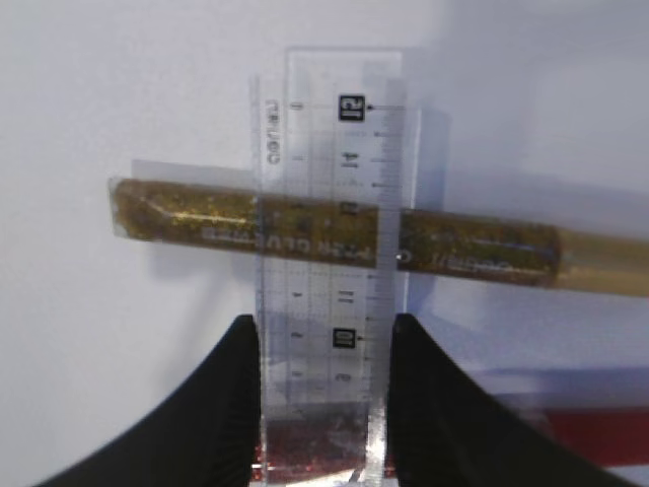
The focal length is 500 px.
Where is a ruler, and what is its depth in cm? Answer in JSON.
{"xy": [330, 121], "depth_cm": 10.2}
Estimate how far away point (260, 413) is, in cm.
10.8
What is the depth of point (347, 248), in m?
0.104
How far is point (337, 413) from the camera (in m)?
0.119
